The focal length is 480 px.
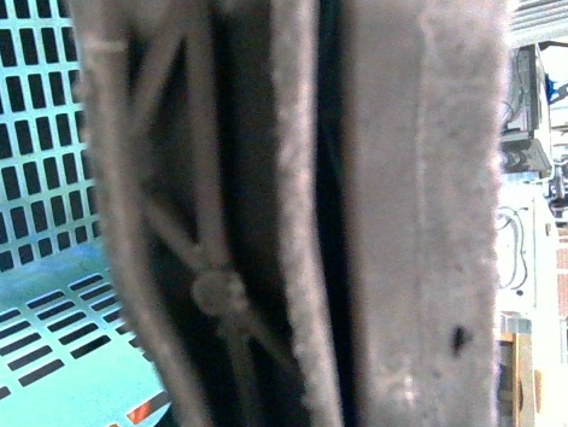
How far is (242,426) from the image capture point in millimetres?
59

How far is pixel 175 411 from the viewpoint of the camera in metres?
0.059

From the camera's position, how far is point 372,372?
0.056 m

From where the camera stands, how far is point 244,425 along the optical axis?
59 millimetres

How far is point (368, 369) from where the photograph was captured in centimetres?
5.6
